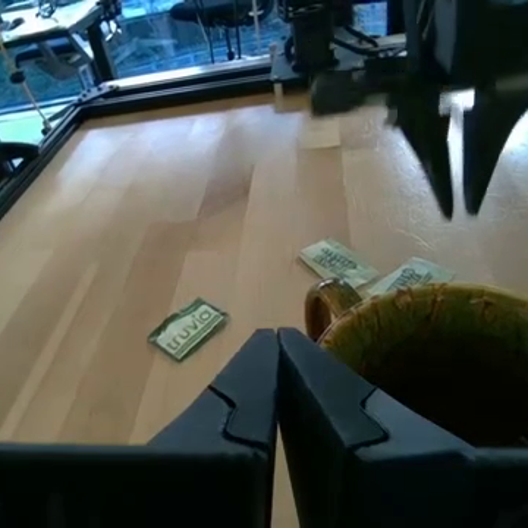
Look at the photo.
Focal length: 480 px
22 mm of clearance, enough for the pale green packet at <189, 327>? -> No
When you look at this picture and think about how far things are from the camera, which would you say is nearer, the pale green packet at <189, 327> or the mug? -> mug
